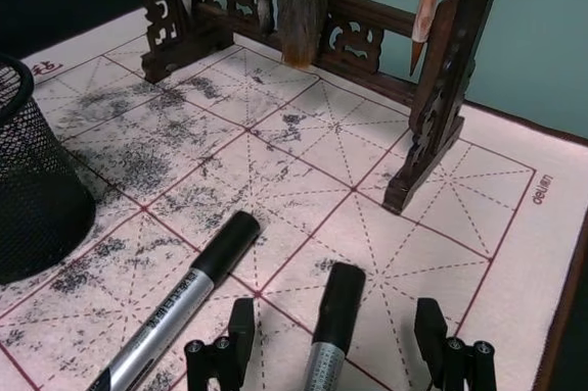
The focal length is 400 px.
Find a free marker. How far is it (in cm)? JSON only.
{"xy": [180, 308], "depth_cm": 20.3}
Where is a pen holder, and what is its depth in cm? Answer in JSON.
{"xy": [29, 195], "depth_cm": 20.6}
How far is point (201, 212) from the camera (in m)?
0.263
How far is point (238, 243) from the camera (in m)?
0.231
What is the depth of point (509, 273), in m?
0.236
